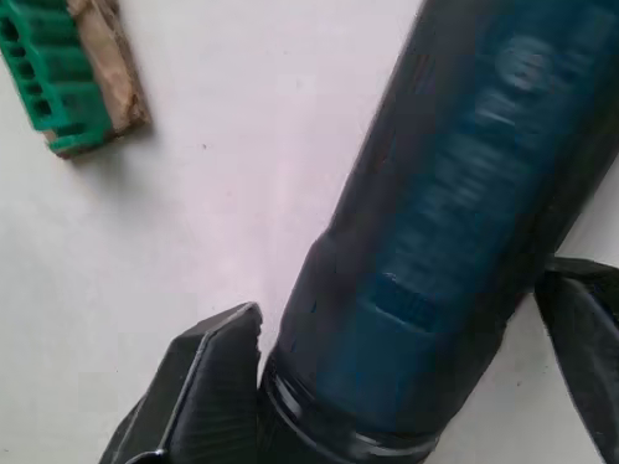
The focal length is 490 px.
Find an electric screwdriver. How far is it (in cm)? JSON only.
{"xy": [525, 77], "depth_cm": 6.4}
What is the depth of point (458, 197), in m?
0.07
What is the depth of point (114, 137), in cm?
11.4
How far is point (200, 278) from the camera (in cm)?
12.4
